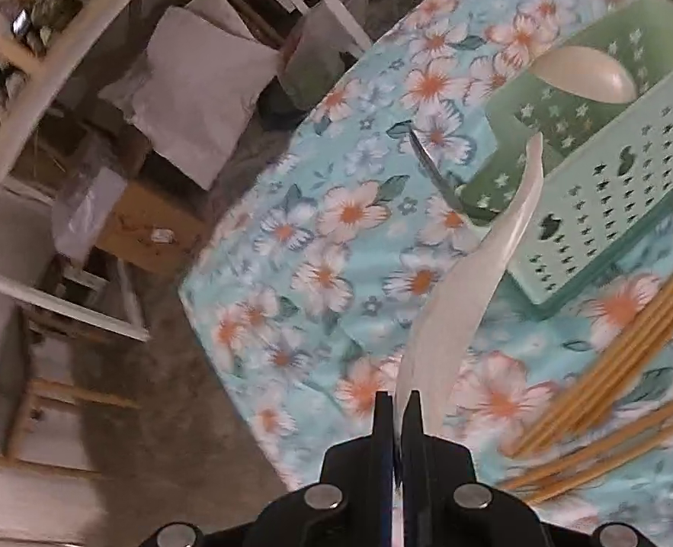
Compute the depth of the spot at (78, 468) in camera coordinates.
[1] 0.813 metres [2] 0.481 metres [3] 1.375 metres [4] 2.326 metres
3
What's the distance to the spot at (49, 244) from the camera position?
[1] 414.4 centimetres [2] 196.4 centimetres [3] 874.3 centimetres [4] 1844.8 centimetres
2
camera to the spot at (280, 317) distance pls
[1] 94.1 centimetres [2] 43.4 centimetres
2
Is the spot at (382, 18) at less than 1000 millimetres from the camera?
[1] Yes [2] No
2
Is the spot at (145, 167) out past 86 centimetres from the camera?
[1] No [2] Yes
2
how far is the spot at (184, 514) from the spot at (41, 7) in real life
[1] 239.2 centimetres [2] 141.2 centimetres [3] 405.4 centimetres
2
